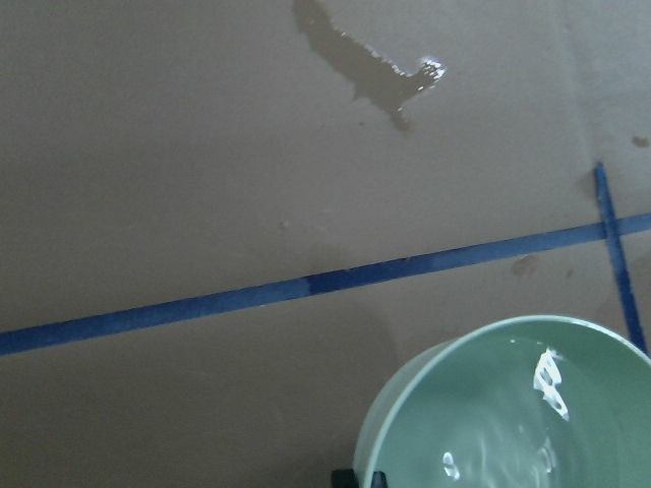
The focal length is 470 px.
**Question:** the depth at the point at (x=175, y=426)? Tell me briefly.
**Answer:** 21.6 cm, roughly.

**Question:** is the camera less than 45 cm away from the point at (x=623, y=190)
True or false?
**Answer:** True

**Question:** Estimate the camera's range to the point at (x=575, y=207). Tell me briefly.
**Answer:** Depth: 27.7 cm.

